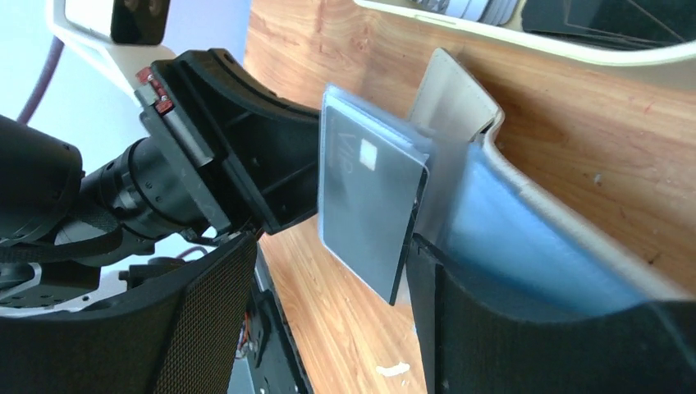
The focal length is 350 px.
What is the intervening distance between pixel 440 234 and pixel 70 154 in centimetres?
19.0

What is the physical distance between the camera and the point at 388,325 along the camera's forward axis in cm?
21.0

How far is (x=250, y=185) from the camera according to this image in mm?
177

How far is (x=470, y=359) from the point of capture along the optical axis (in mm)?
72

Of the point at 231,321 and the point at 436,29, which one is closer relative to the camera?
the point at 231,321

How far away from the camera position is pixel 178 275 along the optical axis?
0.316 ft

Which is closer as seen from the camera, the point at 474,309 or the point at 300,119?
the point at 474,309

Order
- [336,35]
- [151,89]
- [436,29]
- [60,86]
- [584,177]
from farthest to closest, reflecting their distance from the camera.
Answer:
[60,86]
[336,35]
[436,29]
[151,89]
[584,177]

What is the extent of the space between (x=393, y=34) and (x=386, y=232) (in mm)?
136

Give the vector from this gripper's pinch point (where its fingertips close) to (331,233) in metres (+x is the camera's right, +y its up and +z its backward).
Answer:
(-0.001, 0.001, -0.025)

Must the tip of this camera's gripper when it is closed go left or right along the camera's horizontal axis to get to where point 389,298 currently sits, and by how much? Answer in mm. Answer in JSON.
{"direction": "right", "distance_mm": 26}

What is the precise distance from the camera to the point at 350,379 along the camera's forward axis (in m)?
0.25

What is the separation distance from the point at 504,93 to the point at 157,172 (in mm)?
173

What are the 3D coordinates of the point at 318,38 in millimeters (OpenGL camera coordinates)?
(-24, 142, -320)

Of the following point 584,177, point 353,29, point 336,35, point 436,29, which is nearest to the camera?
point 584,177

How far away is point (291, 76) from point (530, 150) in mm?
297

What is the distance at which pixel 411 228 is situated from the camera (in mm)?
132

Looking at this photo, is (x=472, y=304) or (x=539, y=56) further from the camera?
(x=539, y=56)

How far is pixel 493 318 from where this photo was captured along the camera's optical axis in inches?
2.44

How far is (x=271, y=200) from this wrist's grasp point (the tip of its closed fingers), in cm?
4.8

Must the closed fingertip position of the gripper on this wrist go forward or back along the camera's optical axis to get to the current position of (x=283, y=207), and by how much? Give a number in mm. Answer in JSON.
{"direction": "forward", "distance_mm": 38}

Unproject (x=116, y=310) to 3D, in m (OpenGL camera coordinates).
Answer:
(-0.044, -0.022, -0.067)

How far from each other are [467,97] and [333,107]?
0.180 ft

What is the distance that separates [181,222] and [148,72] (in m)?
0.08

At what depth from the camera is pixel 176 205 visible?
193 millimetres

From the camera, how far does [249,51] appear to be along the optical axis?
1.875 ft

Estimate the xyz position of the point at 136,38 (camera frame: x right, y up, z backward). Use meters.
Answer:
(-0.104, 0.078, -0.174)
